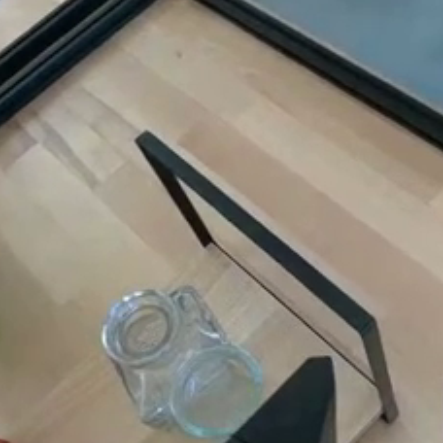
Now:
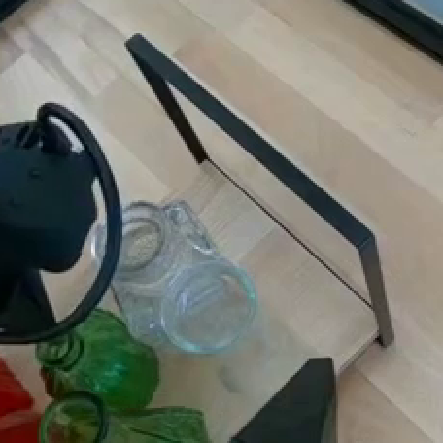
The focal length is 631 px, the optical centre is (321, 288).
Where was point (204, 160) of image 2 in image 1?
[210, 243]
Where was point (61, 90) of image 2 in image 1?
[70, 176]
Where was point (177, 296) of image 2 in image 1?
[185, 381]
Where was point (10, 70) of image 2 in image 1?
[22, 159]
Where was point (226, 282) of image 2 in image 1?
[232, 366]
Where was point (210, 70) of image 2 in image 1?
[214, 156]
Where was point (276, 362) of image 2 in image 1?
hidden
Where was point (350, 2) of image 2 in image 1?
[346, 90]
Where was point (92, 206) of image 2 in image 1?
moved
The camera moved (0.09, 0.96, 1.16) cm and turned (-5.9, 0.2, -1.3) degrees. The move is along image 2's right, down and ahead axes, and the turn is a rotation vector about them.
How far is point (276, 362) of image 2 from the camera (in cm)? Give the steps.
In image 1: hidden, so can't triangulate
Depth ≈ 42.8 cm
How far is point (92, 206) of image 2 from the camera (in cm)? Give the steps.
In image 1: it moved, so can't triangulate
Depth ≈ 30.3 cm
